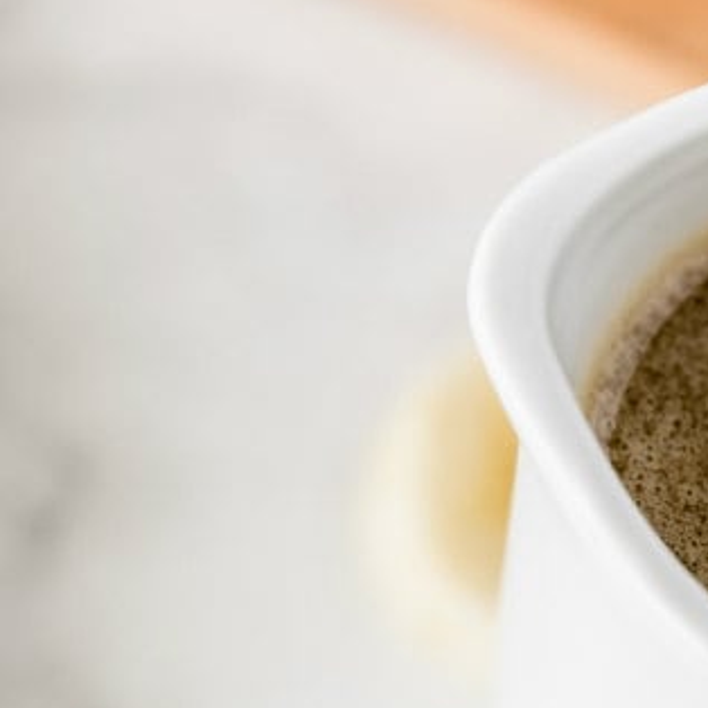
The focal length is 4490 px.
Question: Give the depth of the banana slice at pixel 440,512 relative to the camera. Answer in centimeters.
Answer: 41.9

